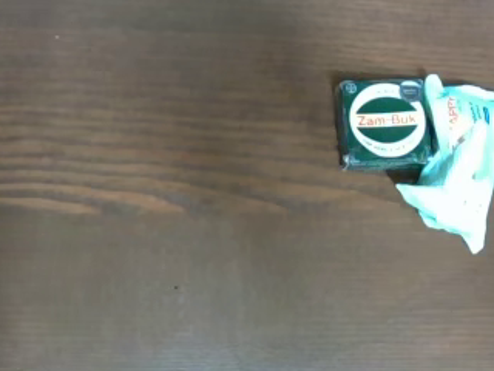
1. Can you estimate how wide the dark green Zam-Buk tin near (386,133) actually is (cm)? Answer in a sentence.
The dark green Zam-Buk tin near (386,133) has a width of 6.4 centimetres.
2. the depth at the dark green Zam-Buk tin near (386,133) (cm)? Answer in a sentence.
From where the picture was taken, the dark green Zam-Buk tin near (386,133) is about 36.1 centimetres away.
